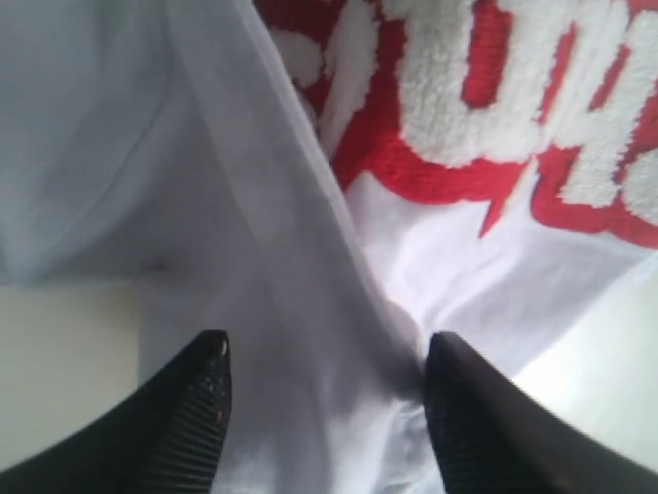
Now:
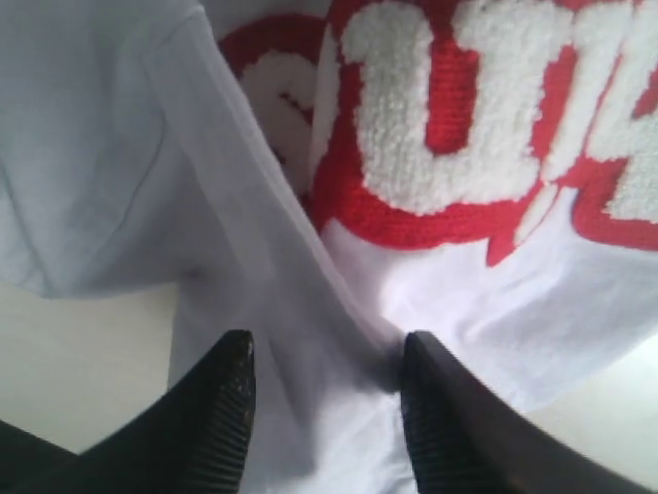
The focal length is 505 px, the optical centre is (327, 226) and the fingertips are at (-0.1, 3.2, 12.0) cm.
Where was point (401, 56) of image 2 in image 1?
[447, 11]
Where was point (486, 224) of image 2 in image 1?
[494, 185]
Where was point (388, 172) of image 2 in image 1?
[425, 123]
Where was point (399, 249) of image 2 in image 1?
[424, 203]
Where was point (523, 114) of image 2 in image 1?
[539, 79]
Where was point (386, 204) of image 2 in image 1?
[418, 156]
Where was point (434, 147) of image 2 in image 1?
[469, 101]
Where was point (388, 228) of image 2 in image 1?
[417, 182]
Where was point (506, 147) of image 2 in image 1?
[524, 108]
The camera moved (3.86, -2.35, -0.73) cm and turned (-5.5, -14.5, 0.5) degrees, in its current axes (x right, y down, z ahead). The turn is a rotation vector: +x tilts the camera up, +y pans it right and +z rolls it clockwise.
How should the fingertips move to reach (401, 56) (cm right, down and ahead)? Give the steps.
Same point in image 1: (447, 11)
Lens distortion: small
Corrected for the turn = (447, 11) rotated by (5.5, 14.5, -0.5) degrees = (602, -77)
Disparity in x = 602 - 401 = 201 px
Pixels from centre = 602 - 327 = 275 px
Depth = (focal length * move right - pixels from centre * move ahead) / disparity = (505 * 3.86 - 275 * (-0.73)) / 201 = (1949.3 - (-200.75)) / 201 = 2150.05 / 201 = 10.7 cm
Right of the camera = (x - centre x) * depth / focal length = (401 - 327) * 10.7 / 505 = 1.6 cm
Down from the camera = (y - centre y) * depth / focal length = (56 - 226) * 10.7 / 505 = -3.6 cm
Offset = (right, down, depth) - fingertips = (1.6, -3.6, 10.7) - (-0.1, 3.2, 12.0) = (1.7, -6.8, -1.3) cm
Would closing now pinch that exact spot? no
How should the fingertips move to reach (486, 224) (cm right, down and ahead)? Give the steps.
Same point in image 1: (494, 185)
Lens distortion: small
Corrected for the turn = (494, 185) rotated by (5.5, 14.5, -0.5) degrees = (656, 124)
Disparity in x = 656 - 486 = 170 px
Pixels from centre = 656 - 327 = 329 px
Depth = (focal length * move right - pixels from centre * move ahead) / disparity = (505 * 3.86 - 329 * (-0.73)) / 170 = (1949.3 - (-240.17)) / 170 = 2189.47 / 170 = 12.9 cm
Right of the camera = (x - centre x) * depth / focal length = (486 - 327) * 12.9 / 505 = 4.1 cm
Down from the camera = (y - centre y) * depth / focal length = (224 - 226) * 12.9 / 505 = -0.1 cm
Offset = (right, down, depth) - fingertips = (4.1, -0.1, 12.9) - (-0.1, 3.2, 12.0) = (4.2, -3.3, 0.9) cm
Would closing now pinch that exact spot? no
